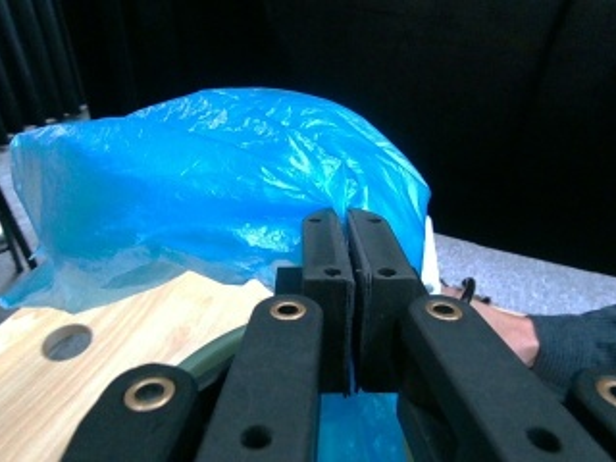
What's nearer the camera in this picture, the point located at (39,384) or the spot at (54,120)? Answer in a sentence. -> The nearer to the camera, of the point located at (39,384) and the spot at (54,120), is the point located at (39,384).
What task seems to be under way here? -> The gripper seems to be handling a blue plastic bag, with a person's hand nearby.
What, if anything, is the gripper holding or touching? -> It appears to be pinching or touching the blue plastic between its fingertips.
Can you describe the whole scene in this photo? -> A black two-fingered gripper reaches over a light wooden surface towards a shiny blue plastic bag. A person's hand and dark sleeve are visible on the right. Behind them are a grey floor and a black curtain or backdrop.
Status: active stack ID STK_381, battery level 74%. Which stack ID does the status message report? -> STK_381
